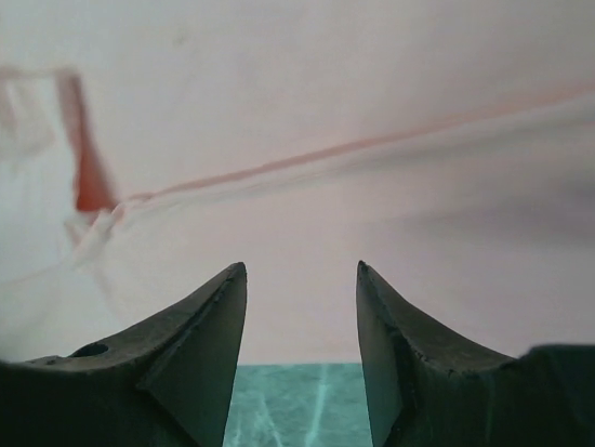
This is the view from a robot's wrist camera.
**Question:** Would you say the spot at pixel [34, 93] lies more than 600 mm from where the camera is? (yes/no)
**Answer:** No

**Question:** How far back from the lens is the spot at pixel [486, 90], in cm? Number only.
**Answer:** 18.1

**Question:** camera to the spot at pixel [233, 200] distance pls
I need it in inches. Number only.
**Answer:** 9.5

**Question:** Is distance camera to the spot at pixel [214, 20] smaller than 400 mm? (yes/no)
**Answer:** Yes

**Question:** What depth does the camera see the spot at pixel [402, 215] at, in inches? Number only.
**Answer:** 8.2

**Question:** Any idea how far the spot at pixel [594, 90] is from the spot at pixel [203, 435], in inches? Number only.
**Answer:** 7.4

